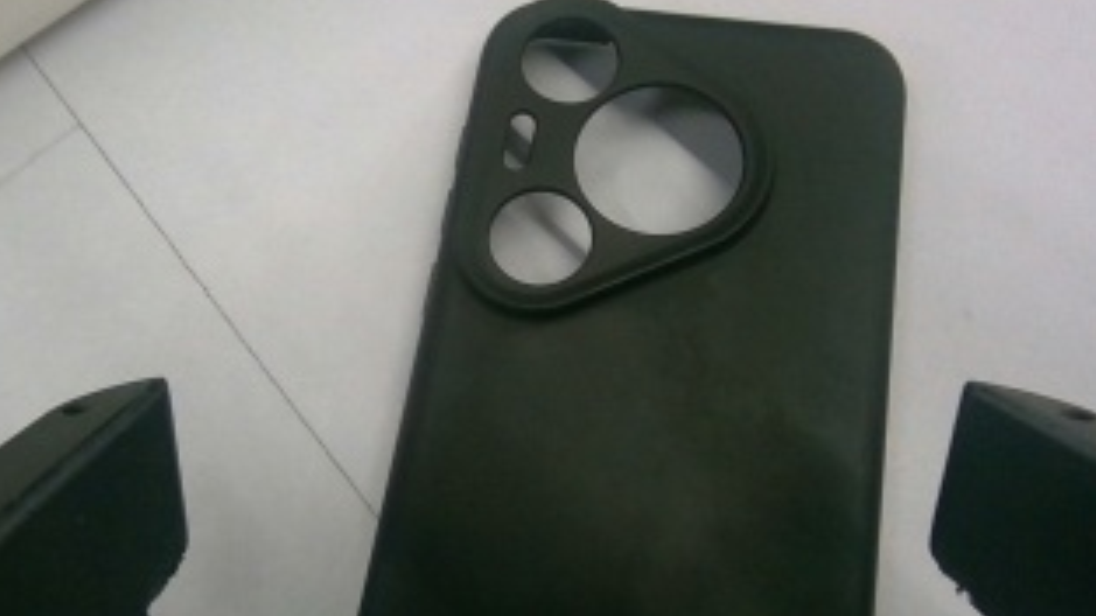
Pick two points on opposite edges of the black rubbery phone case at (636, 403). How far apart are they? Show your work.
Physical size ≈ 7.8 cm
Edges: (412, 388), (884, 420)
Size in pixels = sqrt((884 - 412)^2 + (420 - 388)^2) = 473 px
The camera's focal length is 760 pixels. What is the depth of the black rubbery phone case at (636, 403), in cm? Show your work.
Distance from the camera = focal length * physical size / size in pixels = 760 * 7.8 / 473 = 12.5 cm
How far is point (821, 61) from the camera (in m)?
0.14
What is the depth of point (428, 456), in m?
0.12
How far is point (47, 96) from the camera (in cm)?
16.2
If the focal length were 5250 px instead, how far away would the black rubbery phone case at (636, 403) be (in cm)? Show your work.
Distance from the camera = focal length * physical size / size in pixels = 5250 * 7.8 / 473 = 86.6 cm
